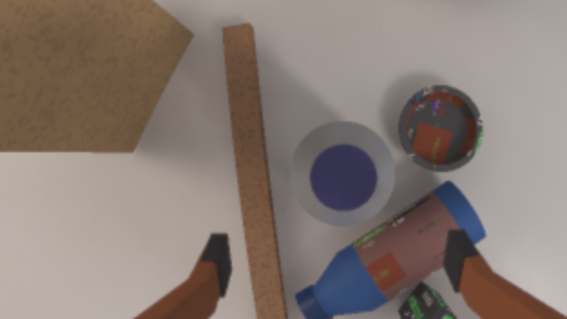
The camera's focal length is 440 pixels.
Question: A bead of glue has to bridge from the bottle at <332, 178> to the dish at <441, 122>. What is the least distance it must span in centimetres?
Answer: 1.8

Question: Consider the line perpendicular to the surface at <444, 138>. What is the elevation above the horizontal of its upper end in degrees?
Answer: 90

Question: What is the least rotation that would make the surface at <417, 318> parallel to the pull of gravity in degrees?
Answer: 1

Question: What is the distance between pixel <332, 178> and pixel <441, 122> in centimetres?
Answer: 15.3

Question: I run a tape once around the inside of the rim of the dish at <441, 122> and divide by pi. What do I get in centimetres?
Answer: 5.3

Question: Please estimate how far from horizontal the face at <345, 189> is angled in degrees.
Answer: 0

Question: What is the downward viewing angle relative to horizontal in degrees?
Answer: 83

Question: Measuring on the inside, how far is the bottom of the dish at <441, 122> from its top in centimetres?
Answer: 1.4

